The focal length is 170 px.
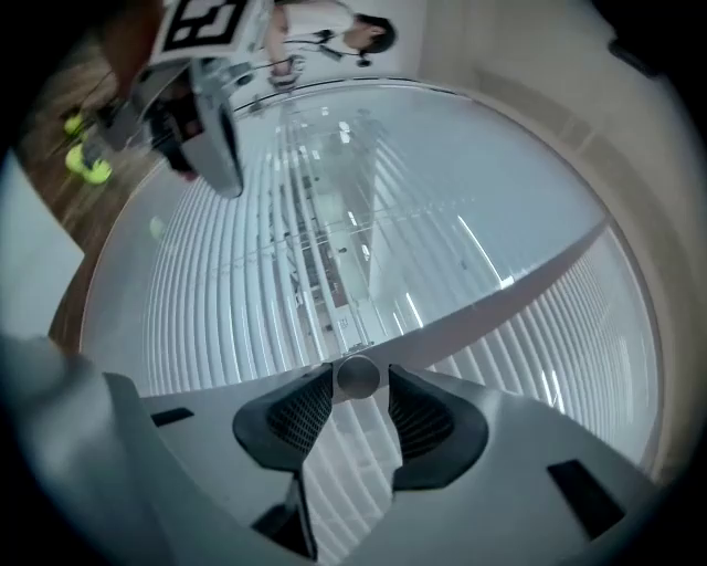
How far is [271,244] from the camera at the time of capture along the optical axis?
0.200 meters

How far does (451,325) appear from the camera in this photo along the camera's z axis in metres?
0.127

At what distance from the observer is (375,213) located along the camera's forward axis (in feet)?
0.701

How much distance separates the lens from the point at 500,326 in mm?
123

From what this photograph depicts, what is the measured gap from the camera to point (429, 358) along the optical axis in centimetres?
11.9

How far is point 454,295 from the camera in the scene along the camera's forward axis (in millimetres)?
163

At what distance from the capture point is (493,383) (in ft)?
0.361

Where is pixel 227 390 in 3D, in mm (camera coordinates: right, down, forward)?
(-120, 103, 117)

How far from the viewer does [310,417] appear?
79mm

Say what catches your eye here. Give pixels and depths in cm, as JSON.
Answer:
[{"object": "small round knob", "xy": [360, 377], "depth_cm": 10.8}]

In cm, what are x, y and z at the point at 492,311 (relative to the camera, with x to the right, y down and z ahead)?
(12.7, 2.8, 12.8)

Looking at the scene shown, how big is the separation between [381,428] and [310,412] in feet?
0.219
